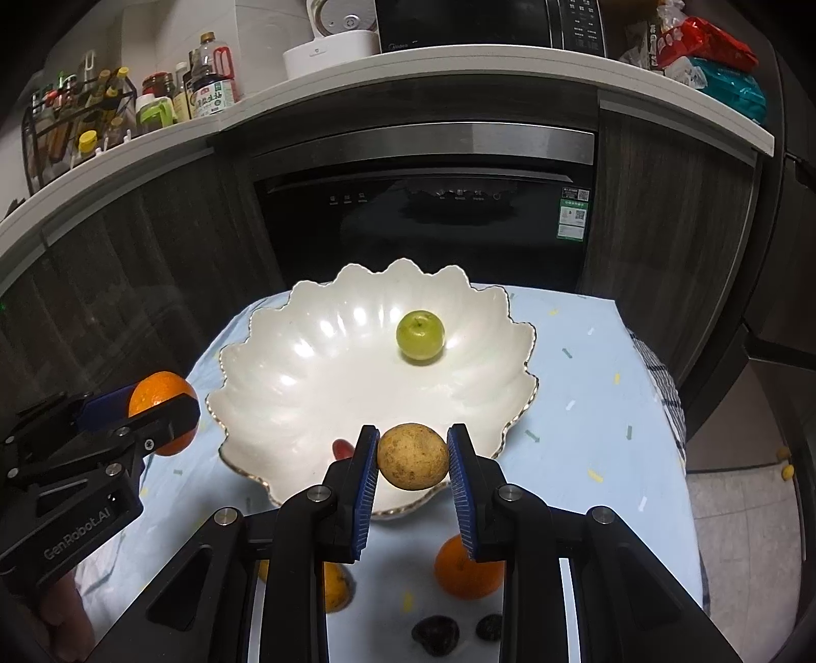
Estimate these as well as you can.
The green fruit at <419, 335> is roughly 4.7cm across.
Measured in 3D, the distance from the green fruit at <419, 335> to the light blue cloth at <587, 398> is 17.2cm.
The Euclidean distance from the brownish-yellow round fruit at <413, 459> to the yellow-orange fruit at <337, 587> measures 13.2cm.
